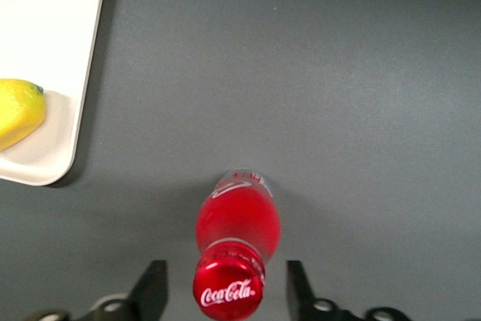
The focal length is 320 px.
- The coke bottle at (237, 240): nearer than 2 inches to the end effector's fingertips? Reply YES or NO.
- YES.
